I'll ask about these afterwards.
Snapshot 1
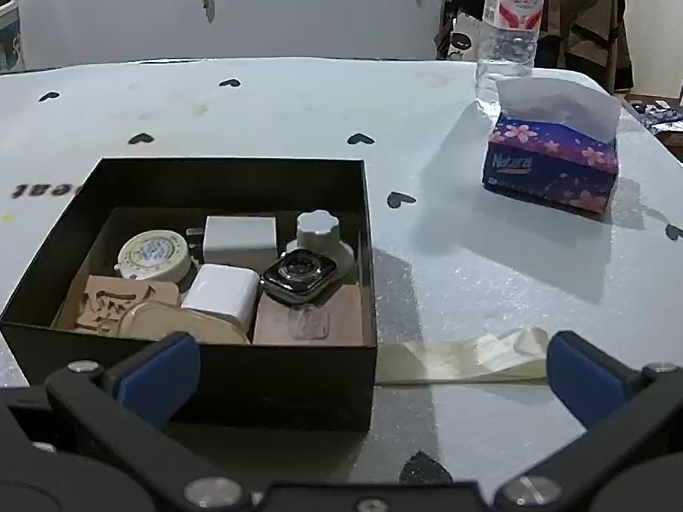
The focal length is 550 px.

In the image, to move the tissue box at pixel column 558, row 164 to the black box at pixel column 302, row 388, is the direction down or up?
Down
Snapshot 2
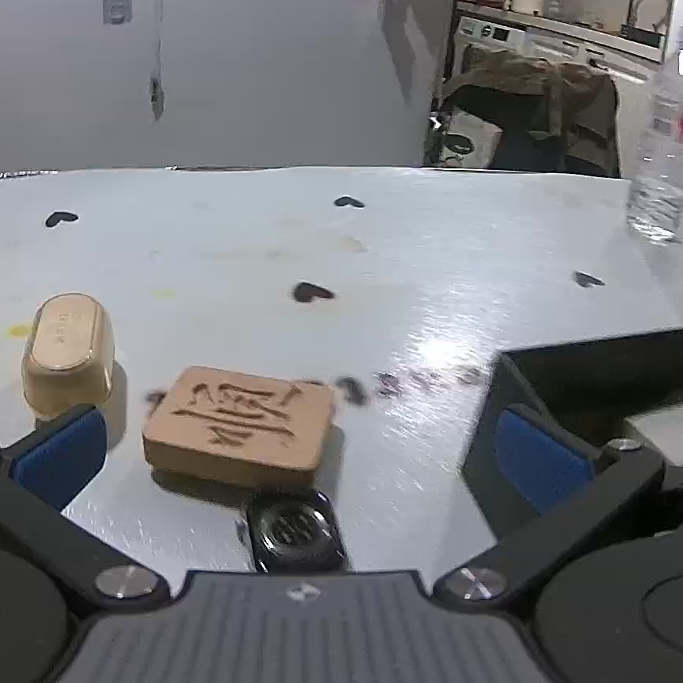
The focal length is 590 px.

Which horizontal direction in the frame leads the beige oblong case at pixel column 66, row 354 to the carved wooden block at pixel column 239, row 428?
Right
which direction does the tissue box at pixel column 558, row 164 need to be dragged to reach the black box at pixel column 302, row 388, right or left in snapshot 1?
Left
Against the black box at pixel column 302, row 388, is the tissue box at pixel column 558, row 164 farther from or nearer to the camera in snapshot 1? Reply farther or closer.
Farther
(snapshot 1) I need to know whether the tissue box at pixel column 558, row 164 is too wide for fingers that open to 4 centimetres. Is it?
Yes
